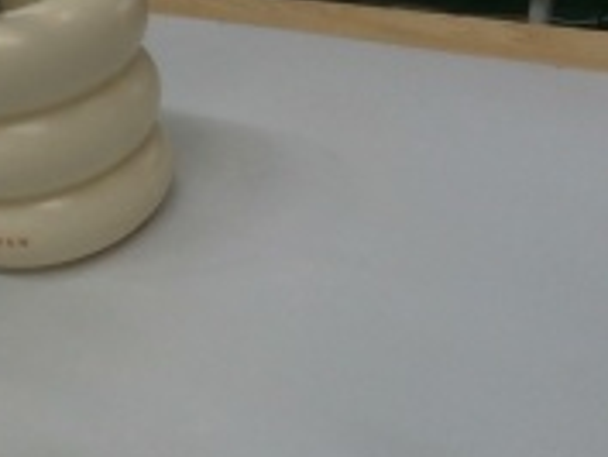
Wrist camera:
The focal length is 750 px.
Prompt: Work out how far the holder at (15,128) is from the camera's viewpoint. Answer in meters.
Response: 0.240

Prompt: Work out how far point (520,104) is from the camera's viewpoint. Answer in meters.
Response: 0.365

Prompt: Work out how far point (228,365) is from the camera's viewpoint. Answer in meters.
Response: 0.239

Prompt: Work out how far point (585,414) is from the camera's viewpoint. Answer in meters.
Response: 0.221

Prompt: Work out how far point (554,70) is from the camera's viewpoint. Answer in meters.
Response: 0.391

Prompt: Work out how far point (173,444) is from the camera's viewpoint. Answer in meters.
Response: 0.215

